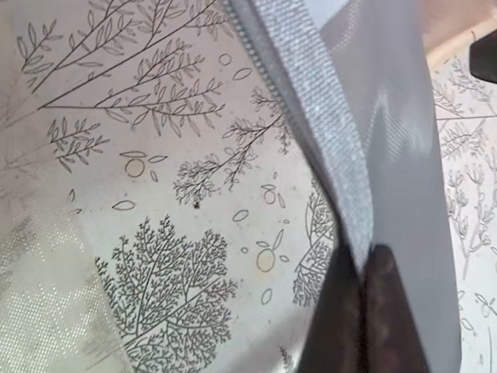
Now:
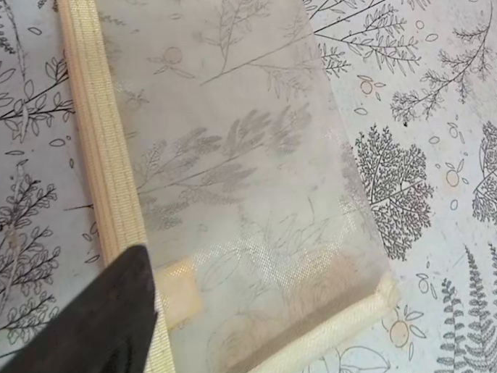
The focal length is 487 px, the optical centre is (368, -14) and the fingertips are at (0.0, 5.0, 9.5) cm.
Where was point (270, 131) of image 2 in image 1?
out of view
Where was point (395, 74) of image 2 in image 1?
[183, 138]
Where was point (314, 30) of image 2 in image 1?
[45, 101]
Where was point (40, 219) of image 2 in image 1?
out of view
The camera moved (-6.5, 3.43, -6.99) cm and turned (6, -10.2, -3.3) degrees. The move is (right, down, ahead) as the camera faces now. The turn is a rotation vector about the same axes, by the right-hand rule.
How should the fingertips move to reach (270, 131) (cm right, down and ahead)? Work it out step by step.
Match in image 1: out of view, so can't triangulate
Depth by eye ~ 24.4 cm
Right of the camera ~ -4.9 cm
Down from the camera ~ 6.8 cm
Offset = (right, down, depth) - fingertips = (-4.9, 6.8, 24.4) - (0.0, 5.0, 9.5) = (-4.9, 1.8, 14.9) cm
Would the fingertips close on that exact spot? no
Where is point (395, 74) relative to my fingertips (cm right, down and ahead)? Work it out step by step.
Match in image 1: (183, 138)
Lens distortion: small
Corrected for the turn = (183, 138) rotated by (-6, 10.2, 3.3) degrees = (262, 178)
Shift in x = 262 - 395 = -133 px
Pixels from centre = 262 - 368 = -106 px
Depth = (focal length * move right - pixels from centre * move ahead) / shift = (487 * (-6.5) - (-106) * (-6.99)) / (-133) = (-3165.5 - 740.94) / (-133) = -3906.44 / (-133) = 29.4 cm
Right of the camera ~ 1.6 cm
Down from the camera ~ 5.0 cm
Offset = (right, down, depth) - fingertips = (1.6, 5.0, 29.4) - (0.0, 5.0, 9.5) = (1.6, 0.0, 19.9) cm
Would the fingertips close on that exact spot? no
